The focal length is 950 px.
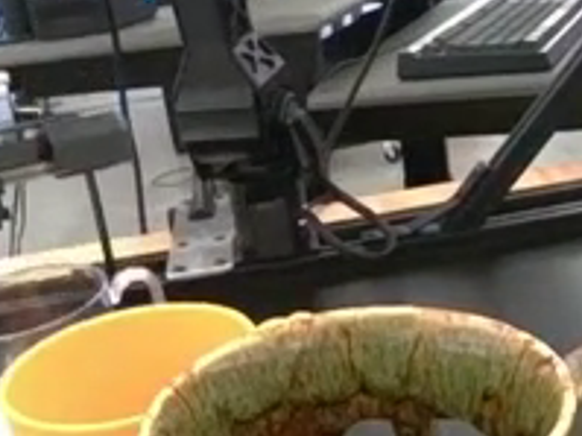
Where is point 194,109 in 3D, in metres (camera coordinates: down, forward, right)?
(-0.072, 0.654, -0.065)

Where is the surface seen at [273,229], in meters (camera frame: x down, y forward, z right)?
(0.010, 0.702, -0.012)

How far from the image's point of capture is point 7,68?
3.717 feet

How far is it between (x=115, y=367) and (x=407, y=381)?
0.128 m

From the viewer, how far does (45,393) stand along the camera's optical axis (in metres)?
0.327

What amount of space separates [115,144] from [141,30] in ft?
2.385

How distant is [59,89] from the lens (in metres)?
1.127

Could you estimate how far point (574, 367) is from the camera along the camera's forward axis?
0.807 ft

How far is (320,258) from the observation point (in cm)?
70.4

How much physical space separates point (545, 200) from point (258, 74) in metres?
0.256

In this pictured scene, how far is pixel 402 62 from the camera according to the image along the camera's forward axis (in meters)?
0.979

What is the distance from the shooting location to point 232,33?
0.641 metres

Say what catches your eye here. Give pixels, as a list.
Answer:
- brown mug [378,402]

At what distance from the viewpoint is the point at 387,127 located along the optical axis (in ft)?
3.224
